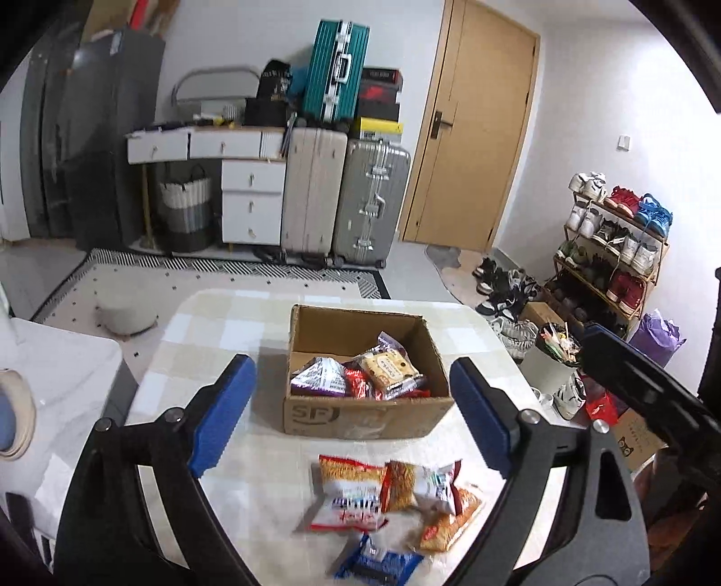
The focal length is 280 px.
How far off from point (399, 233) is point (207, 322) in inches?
93.16

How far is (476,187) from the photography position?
8.428ft

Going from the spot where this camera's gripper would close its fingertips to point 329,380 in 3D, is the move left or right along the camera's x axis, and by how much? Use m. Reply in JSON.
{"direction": "left", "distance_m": 0.035}

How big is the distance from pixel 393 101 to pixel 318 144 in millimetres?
616

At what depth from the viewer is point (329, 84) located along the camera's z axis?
129.3cm

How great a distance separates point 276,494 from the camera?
288mm

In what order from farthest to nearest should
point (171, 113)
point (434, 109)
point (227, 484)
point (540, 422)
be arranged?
point (434, 109) → point (171, 113) → point (227, 484) → point (540, 422)

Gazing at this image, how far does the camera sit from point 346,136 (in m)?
1.565

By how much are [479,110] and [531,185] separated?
38.49 inches

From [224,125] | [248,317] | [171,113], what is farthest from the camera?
[171,113]

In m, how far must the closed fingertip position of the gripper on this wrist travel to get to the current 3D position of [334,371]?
0.311

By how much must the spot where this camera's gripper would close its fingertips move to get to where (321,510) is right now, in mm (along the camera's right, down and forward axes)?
(-39, 245, 124)

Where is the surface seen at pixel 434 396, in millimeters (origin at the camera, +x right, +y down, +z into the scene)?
(122, 168, 377)

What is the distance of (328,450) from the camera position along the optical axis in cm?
36.5

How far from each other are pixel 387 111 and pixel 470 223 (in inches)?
65.50

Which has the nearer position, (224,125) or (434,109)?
(224,125)

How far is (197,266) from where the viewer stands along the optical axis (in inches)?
63.60

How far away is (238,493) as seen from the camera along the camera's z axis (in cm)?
27.4

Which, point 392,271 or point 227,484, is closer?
point 227,484

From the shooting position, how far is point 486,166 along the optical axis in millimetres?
2459

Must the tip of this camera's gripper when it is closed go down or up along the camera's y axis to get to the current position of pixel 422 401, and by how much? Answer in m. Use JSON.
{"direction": "down", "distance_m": 0.123}

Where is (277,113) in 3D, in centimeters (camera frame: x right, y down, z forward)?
(-44.6, -101.0, 139.3)

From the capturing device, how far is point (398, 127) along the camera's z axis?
1.622 m

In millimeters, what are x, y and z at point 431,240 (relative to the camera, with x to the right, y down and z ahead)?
(812, -447, 2793)

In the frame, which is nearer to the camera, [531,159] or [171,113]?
[171,113]

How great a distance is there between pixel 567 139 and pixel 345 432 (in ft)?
9.860

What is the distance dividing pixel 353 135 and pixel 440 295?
1218 mm
